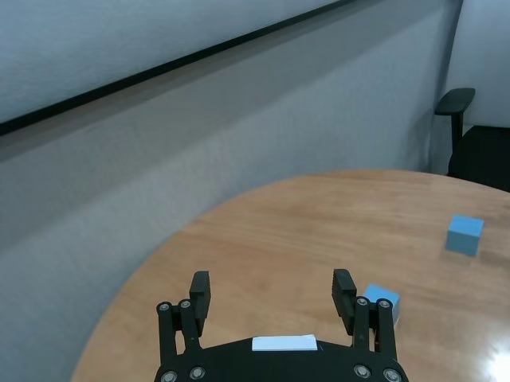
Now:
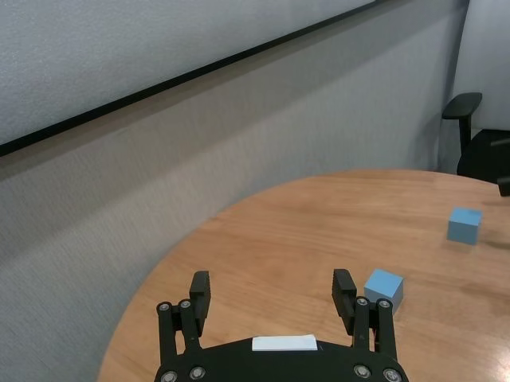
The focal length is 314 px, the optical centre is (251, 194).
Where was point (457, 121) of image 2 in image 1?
[448, 117]
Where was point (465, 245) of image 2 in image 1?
[465, 256]
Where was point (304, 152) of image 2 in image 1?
[293, 149]
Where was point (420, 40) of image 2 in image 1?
[415, 33]
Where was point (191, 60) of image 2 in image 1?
[172, 48]
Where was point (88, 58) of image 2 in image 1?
[51, 43]
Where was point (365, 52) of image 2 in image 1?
[359, 44]
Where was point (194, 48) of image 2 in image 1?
[175, 35]
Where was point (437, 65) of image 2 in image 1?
[431, 60]
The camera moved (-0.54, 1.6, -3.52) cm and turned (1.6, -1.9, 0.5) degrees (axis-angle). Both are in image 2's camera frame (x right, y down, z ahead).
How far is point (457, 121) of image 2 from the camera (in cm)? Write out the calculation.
Same point in image 1: (448, 117)
Lens distortion: small
Corrected for the turn = (448, 117) rotated by (-1.6, 1.9, -0.5) degrees = (461, 123)
Disparity in x = 461 - 457 = 4 px, too small to triangulate
Depth by eye ~ 127.2 cm
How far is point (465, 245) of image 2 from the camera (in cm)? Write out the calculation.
Same point in image 1: (465, 256)
Lens distortion: small
Corrected for the turn = (465, 256) rotated by (-1.6, 1.9, -0.5) degrees = (483, 265)
Disparity in y = 265 - 245 = 20 px
Pixels from centre = 265 - 194 = 71 px
Depth = (focal length * move down - pixels from centre * move ahead) / disparity = (314 * 1.6 - 71 * (-3.52)) / 20 = (502.4 - (-249.92)) / 20 = 752.32 / 20 = 37.6 cm
